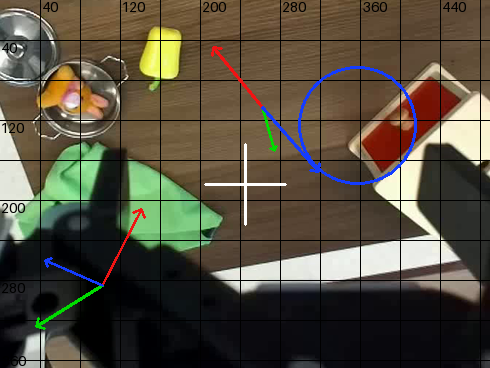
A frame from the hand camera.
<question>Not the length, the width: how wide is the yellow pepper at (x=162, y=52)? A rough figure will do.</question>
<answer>45 mm</answer>
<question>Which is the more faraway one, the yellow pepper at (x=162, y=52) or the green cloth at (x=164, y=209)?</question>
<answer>the green cloth</answer>
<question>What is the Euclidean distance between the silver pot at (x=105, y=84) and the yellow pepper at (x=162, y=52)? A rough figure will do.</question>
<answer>101 mm</answer>
